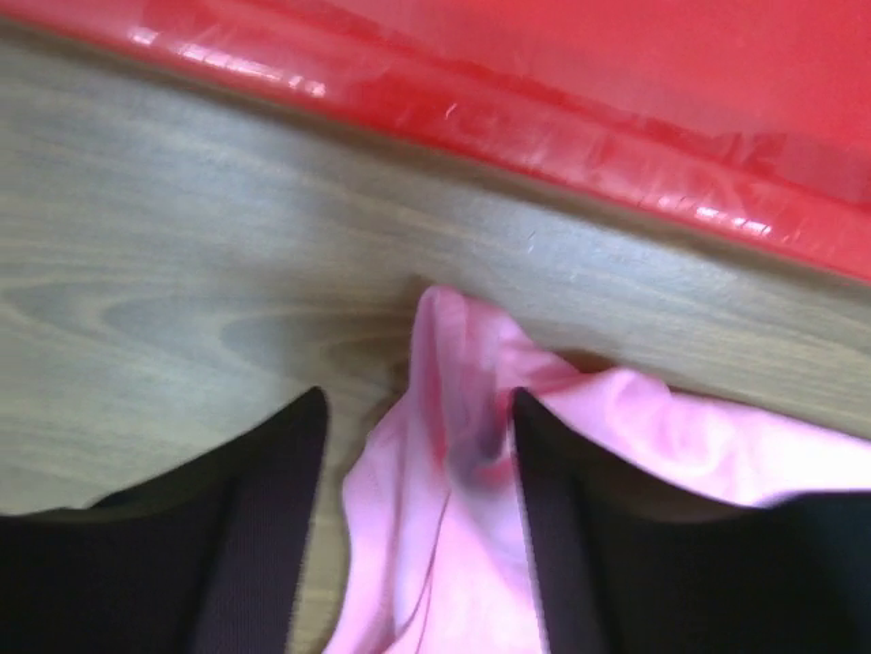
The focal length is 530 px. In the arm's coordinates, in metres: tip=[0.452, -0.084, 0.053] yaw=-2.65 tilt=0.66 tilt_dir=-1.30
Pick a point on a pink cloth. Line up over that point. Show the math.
Pink cloth: pixel (440, 582)
Going straight down, the gripper lands at: (405, 370)
Offset right in the image ≈ 0.011 m
Offset up in the image ≈ -0.079 m
Image right, in the arm's axes = (cos(yaw), sin(yaw)) = (cos(-2.65), sin(-2.65)) = (-0.882, -0.472)
Image up, in the arm's axes = (-sin(yaw), cos(yaw)) = (0.472, -0.882)
Move = offset right × image right + offset up × image up = 0.011 × (-0.882, -0.472) + (-0.079) × (0.472, -0.882) = (-0.047, 0.064) m
New position = tip + move = (0.452, -0.084) + (-0.047, 0.064) = (0.405, -0.020) m
Length of the move = √((-0.047)² + 0.064²) = 0.079 m
Lined up before the move (within 0.02 m)? 0.079 ≥ 0.02, so no
